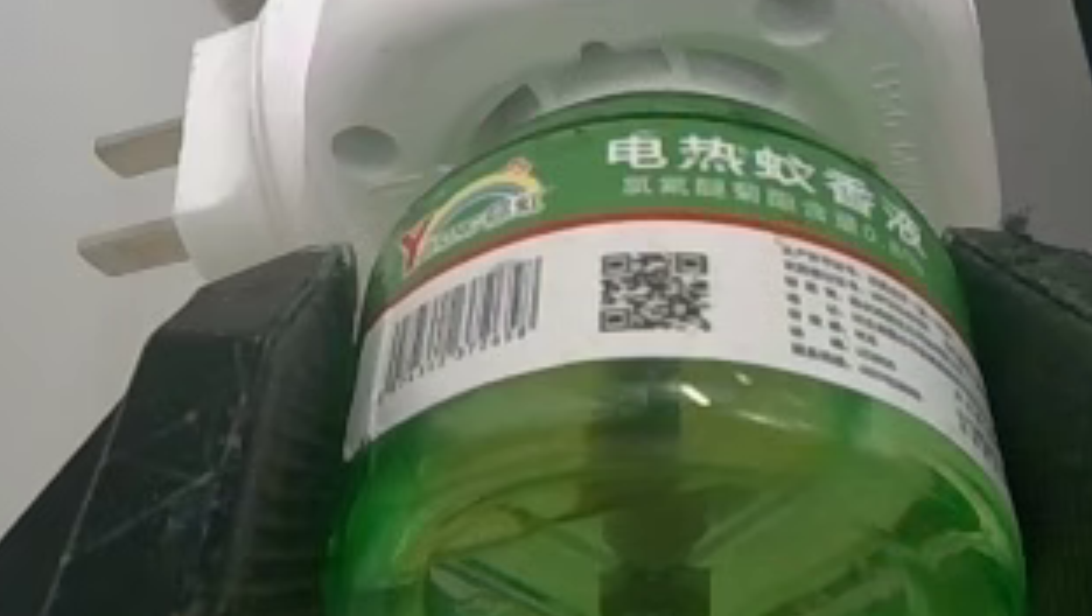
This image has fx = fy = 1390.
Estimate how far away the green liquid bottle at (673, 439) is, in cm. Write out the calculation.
Physical size ~ 3.6 cm
Edges: (351, 439), (992, 439)
Size in the image = 992 - 351 = 641 px
Depth = focal length * physical size / size in the image = 1390 * 3.6 / 641 = 7.8 cm
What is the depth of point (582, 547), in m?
0.08
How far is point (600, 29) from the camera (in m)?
0.10
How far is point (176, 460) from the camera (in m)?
0.07
